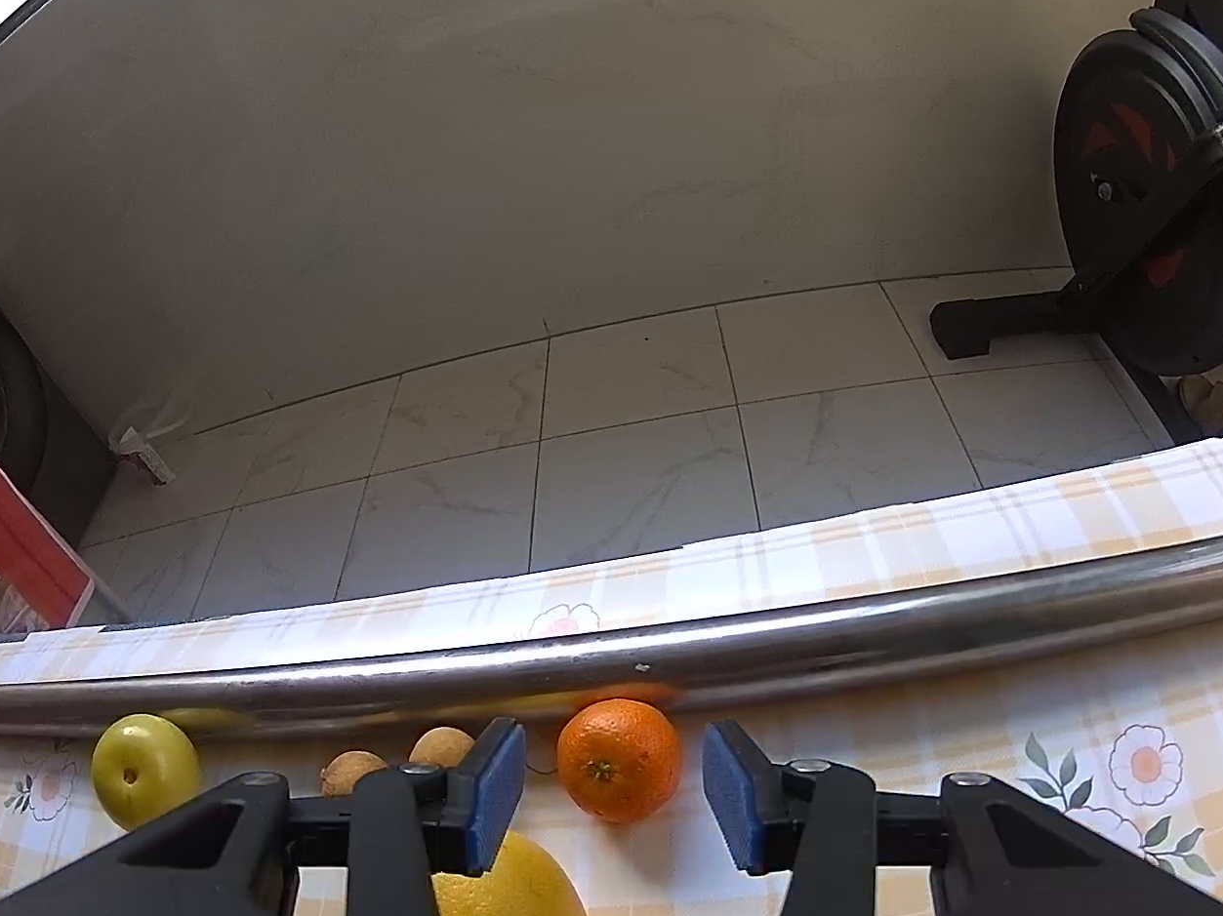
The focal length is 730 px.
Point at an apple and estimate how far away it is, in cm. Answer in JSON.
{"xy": [143, 758], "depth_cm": 21.8}
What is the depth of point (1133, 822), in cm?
16.0
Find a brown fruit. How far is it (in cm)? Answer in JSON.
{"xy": [333, 772], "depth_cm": 21.5}
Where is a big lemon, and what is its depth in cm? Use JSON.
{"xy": [528, 895], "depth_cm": 15.5}
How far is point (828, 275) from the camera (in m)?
1.148
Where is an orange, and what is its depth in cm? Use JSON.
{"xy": [621, 758], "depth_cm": 19.0}
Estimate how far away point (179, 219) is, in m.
1.028
